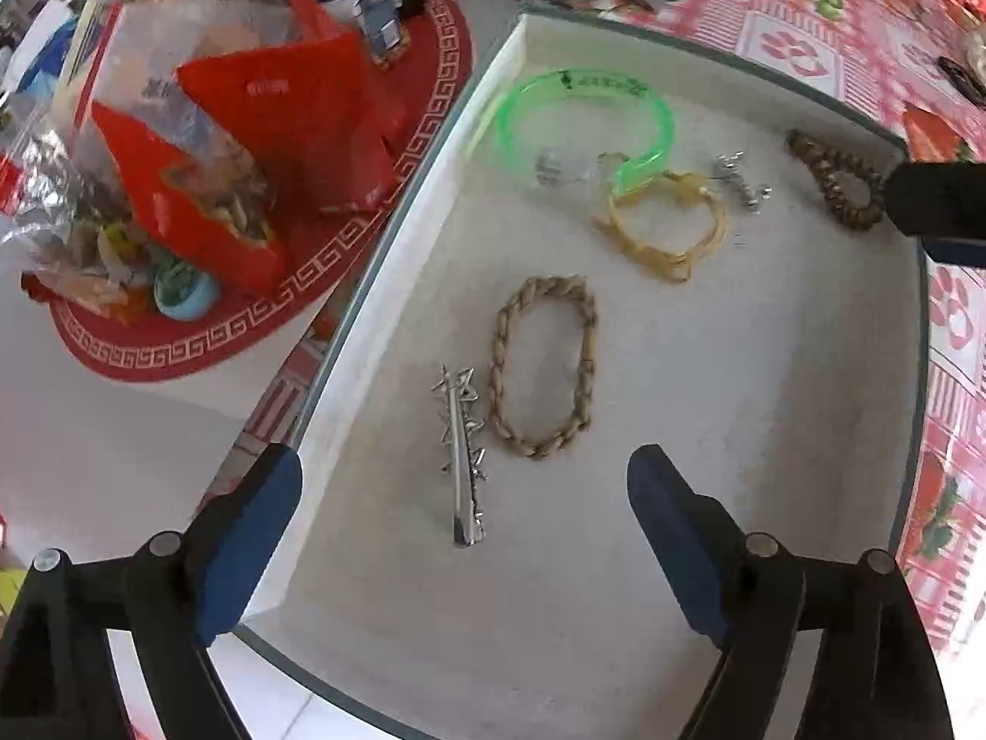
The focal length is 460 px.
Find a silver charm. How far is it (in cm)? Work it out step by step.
Location: (456, 390)
Edge pixels: (454, 376), (476, 542)
Size in pixels = √((476 - 454)² + (542 - 376)²) = 167 px
Actual size ≈ 6.0 cm
Depth = focal length · actual size / size in pixels = 460 · 6.0 / 167 = 16.5 cm
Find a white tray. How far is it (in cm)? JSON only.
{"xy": [535, 654], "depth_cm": 13.2}
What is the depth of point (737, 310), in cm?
15.7
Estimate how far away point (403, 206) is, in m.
0.16
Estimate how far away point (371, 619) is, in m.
0.14
